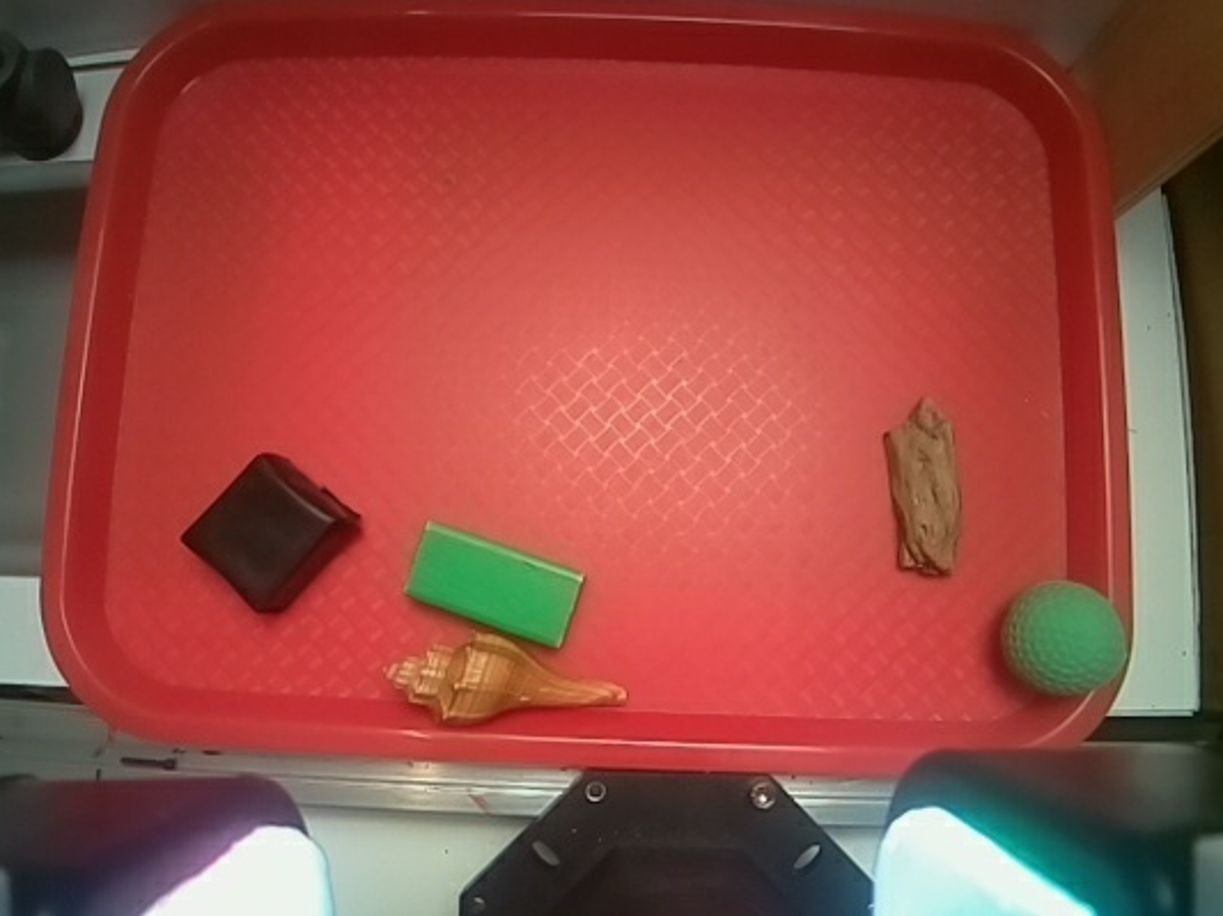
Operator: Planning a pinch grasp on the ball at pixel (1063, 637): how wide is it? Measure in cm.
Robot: 4.3
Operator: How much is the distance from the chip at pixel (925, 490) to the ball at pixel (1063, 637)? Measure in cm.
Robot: 7.2
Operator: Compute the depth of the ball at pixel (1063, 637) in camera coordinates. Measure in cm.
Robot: 26.4
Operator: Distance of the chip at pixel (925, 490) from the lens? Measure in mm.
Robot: 292
